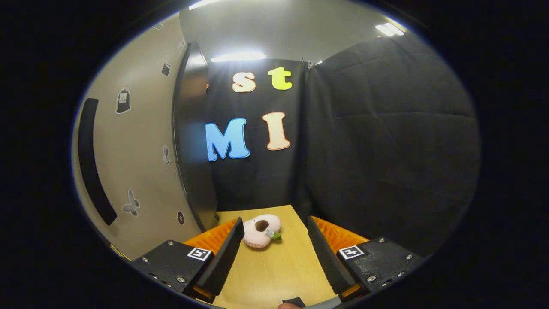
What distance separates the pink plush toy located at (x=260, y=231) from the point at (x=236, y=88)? 42.3 inches
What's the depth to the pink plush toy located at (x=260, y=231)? 18.4 inches
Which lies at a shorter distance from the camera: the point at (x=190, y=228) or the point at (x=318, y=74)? the point at (x=190, y=228)
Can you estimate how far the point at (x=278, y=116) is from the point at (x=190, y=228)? 35.3 inches
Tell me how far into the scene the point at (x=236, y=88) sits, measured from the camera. 36.0 inches
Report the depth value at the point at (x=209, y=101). 34.3 inches
